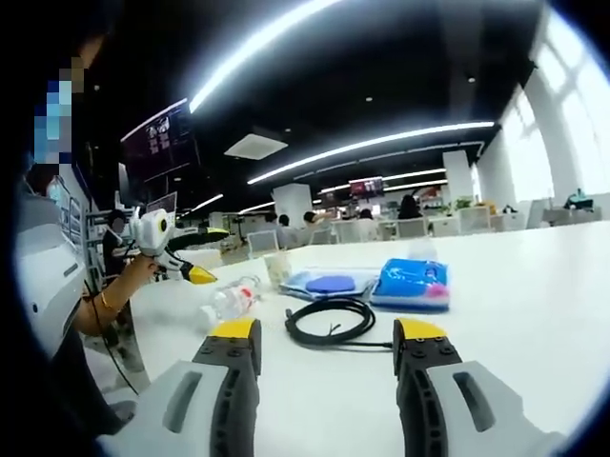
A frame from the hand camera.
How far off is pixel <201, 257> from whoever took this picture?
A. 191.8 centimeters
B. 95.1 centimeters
A. 191.8 centimeters
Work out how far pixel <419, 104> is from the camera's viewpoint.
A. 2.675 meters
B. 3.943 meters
A. 2.675 meters
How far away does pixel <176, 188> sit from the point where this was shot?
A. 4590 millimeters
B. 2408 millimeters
A. 4590 millimeters
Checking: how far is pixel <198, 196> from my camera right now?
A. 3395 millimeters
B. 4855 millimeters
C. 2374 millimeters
B. 4855 millimeters
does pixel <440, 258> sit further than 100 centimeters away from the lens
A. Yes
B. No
B. No
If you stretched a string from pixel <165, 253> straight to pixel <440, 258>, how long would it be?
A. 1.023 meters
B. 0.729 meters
B. 0.729 meters
